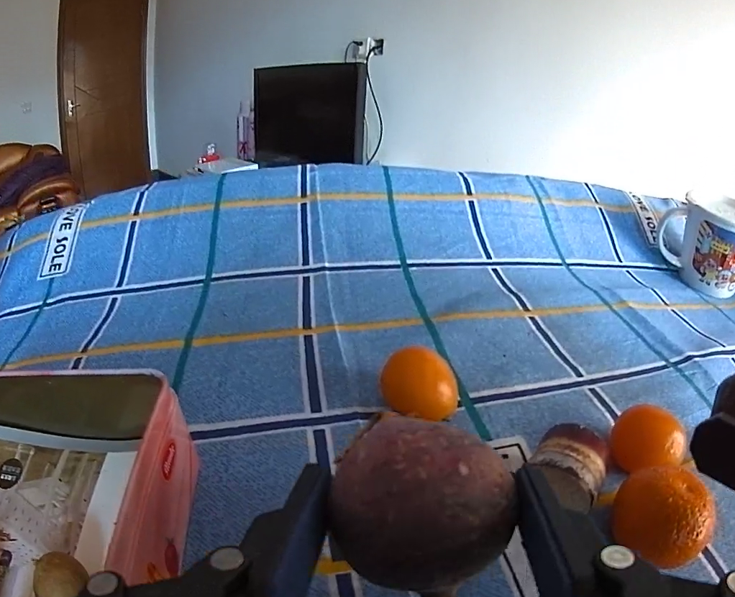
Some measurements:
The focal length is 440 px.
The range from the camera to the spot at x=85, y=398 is 17.0 cm.
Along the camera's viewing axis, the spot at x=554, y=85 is 111.5 cm out.
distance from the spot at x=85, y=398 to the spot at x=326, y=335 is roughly 14.8 cm
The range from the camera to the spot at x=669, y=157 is 93.6 cm.
